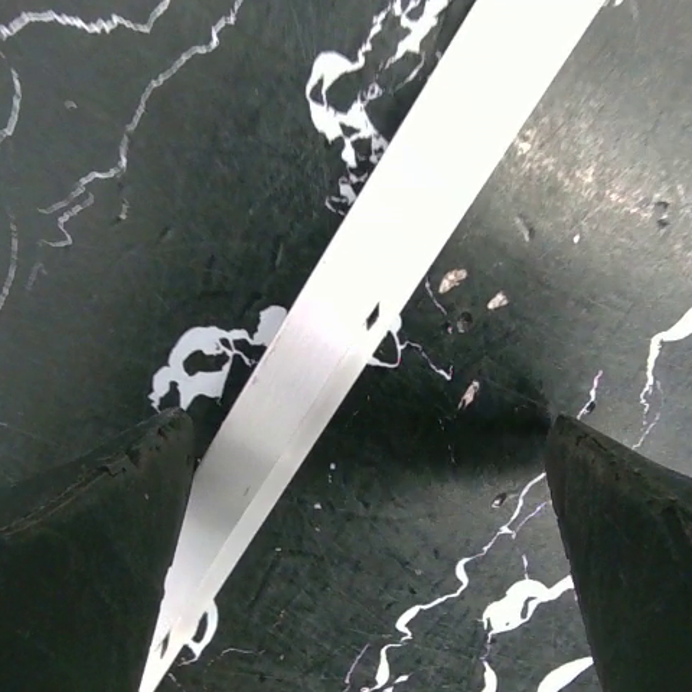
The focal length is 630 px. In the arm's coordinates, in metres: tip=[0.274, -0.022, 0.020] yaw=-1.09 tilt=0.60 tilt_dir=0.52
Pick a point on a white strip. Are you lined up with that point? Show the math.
White strip: at (511, 46)
Where the gripper would land if lowered vertically: (370, 417)
Gap right in the picture ≈ 0.029 m
Gap up in the picture ≈ 0.084 m
Picture right, in the arm's axes = (cos(yaw), sin(yaw)) = (cos(-1.09), sin(-1.09)) = (0.462, -0.887)
Picture up, in the arm's axes = (-sin(yaw), cos(yaw)) = (0.887, 0.462)
Move = gap right × picture right + gap up × picture up = 0.029 × (0.462, -0.887) + 0.084 × (0.887, 0.462) = (0.088, 0.013) m
Target = tip + move = (0.274, -0.022) + (0.088, 0.013) = (0.362, -0.009) m
Length of the move = √(0.088² + 0.013²) = 0.089 m
Lined up (within 0.02 m)? 0.089 ≥ 0.02, so no
